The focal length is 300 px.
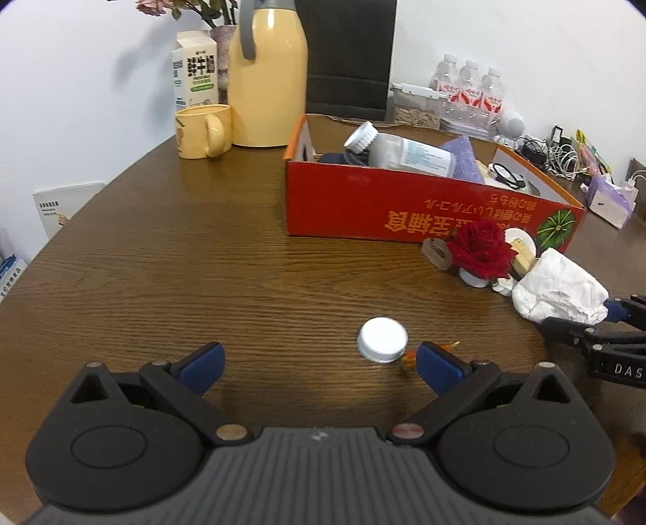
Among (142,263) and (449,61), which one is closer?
(142,263)

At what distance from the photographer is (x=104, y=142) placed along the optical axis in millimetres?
664

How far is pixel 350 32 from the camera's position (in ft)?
1.494

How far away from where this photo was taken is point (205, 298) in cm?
20.4

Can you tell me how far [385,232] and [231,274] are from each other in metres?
0.137

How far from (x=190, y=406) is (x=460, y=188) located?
0.803 ft

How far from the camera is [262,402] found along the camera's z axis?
0.487 feet

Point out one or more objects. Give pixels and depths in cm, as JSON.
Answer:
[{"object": "white cap", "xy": [382, 338], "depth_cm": 17.4}]

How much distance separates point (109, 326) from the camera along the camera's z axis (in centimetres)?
17.4

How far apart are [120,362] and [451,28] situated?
2.794 ft

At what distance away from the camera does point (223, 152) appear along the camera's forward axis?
0.450 metres

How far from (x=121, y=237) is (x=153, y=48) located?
630mm

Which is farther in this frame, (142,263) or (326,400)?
(142,263)

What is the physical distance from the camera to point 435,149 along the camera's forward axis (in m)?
0.281

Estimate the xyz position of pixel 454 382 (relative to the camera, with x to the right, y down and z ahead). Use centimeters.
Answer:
(4.8, 4.1, 9.6)

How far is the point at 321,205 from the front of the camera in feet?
0.806

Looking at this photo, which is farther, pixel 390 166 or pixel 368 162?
pixel 368 162

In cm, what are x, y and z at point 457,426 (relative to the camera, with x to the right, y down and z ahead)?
(3.1, 3.6, 5.8)
